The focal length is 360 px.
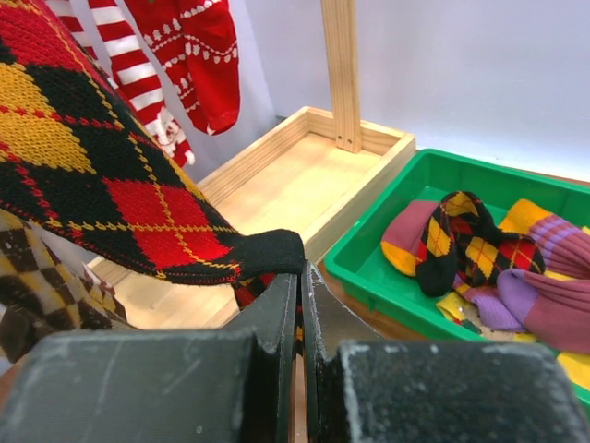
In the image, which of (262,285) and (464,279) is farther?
(464,279)

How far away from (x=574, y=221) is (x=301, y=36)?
0.504 m

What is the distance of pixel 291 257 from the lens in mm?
134

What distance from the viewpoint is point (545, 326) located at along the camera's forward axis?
0.318 meters

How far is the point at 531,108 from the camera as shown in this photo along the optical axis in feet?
1.623

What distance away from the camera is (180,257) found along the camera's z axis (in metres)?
0.148

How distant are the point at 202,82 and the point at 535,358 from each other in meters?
0.471

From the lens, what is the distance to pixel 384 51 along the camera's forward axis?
1.865 feet

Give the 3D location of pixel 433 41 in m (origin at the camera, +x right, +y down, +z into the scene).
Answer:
(0.199, -0.258, 0.517)

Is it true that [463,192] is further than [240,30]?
No

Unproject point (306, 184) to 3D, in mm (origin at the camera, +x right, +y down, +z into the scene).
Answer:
(18, -61, 596)

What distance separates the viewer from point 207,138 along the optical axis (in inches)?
27.42

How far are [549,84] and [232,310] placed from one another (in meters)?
0.491

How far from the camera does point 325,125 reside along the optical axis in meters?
0.651

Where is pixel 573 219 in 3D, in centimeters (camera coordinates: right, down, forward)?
(32.6, -0.3, 41.2)

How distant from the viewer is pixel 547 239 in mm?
384

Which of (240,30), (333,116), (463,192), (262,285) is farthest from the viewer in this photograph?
(240,30)

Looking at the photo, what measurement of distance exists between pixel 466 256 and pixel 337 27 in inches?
13.22

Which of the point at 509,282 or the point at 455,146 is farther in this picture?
the point at 455,146

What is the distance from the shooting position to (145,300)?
0.494 metres

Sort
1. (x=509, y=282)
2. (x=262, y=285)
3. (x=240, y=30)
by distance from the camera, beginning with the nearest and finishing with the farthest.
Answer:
(x=262, y=285)
(x=509, y=282)
(x=240, y=30)

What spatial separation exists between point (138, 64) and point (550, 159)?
56.2 centimetres

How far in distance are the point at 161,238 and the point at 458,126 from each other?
1.824 feet
